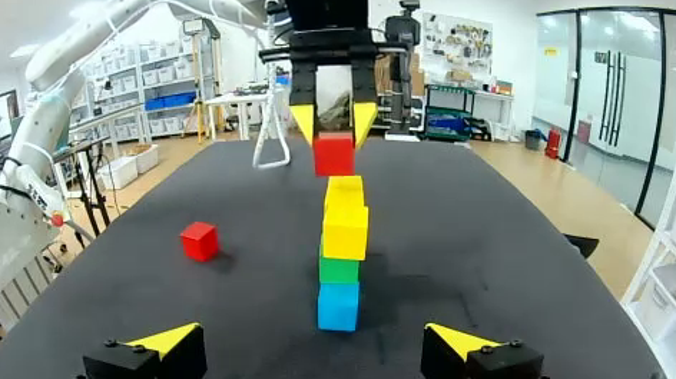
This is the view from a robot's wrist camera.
the yellow cube at pixel (345,226) aperture needed	30 millimetres
distance camera to the red cube at pixel (198,239)	298 millimetres
the yellow cube at pixel (345,226) distance from lens	203 millimetres
